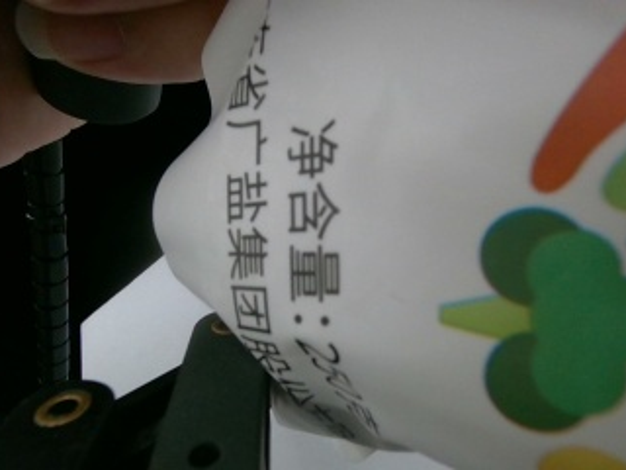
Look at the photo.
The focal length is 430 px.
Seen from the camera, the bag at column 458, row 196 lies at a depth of 5.0 cm.
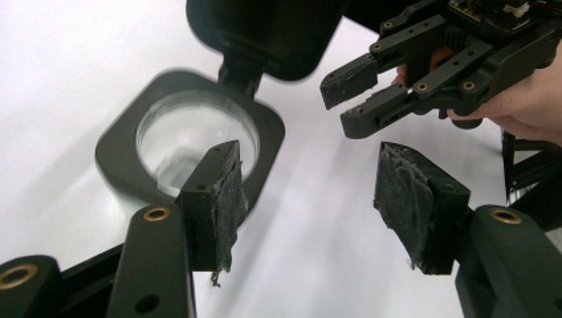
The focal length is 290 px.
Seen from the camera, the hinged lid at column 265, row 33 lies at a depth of 14.2 cm.
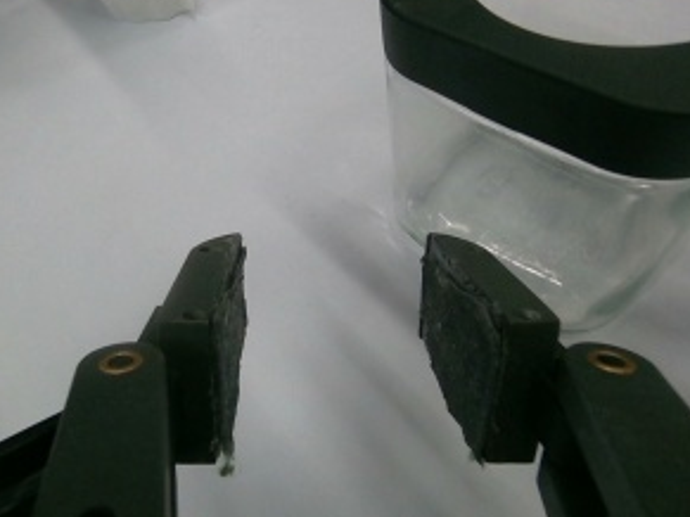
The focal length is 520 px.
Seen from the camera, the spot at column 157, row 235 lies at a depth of 18.0 cm.
